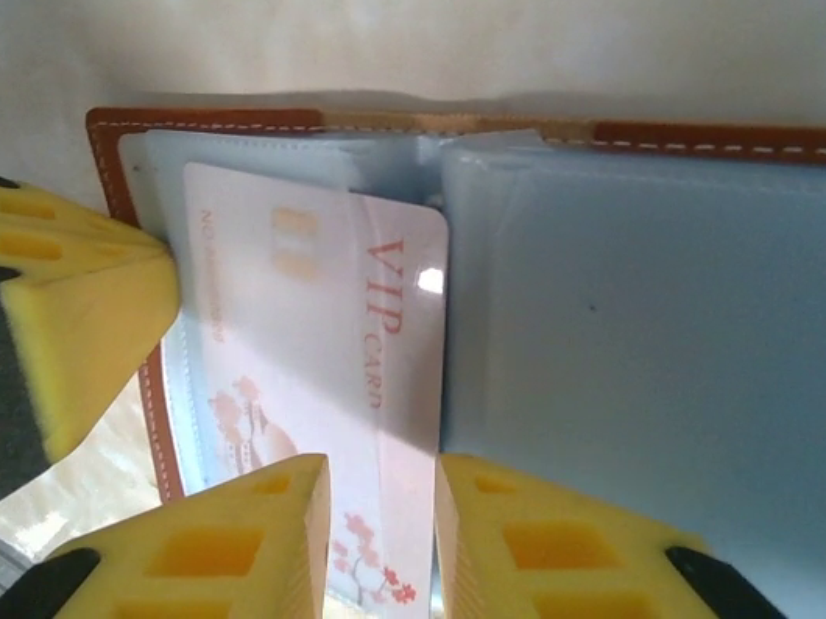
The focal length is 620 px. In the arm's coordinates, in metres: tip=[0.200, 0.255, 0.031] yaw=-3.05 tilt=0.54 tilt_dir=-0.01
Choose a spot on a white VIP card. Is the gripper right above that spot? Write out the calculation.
White VIP card: at (318, 284)
Spot straight below the gripper: (414, 444)
Error right in the image ≈ -0.019 m
Error up in the image ≈ 0.024 m
Image right, in the arm's axes = (cos(yaw), sin(yaw)) = (cos(-3.05), sin(-3.05)) = (-0.996, -0.091)
Image up, in the arm's axes = (-sin(yaw), cos(yaw)) = (0.091, -0.996)
Move = error right * image right + error up * image up = -0.019 * (-0.996, -0.091) + 0.024 * (0.091, -0.996) = (0.021, -0.022) m
Target = tip + move = (0.200, 0.255) + (0.021, -0.022) = (0.221, 0.233) m
Length of the move = sqrt(0.021^2 + (-0.022)^2) = 0.030 m
Lined up (within 0.02 m)? 0.030 >= 0.02, so no
